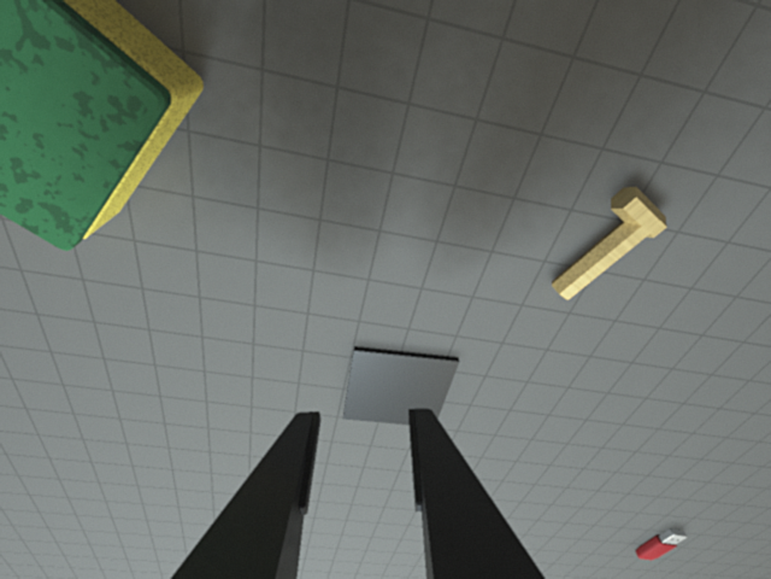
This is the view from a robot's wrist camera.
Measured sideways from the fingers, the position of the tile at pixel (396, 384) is 1.3 centimeters to the right.
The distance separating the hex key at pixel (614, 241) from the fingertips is 10.5 centimeters.
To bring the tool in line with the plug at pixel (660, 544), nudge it right.
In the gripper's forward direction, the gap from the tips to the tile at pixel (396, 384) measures 4.6 centimeters.
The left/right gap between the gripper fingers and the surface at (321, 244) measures 1.6 centimeters to the left.
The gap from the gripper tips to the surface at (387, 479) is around 13.5 centimeters.
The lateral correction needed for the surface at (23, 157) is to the left.
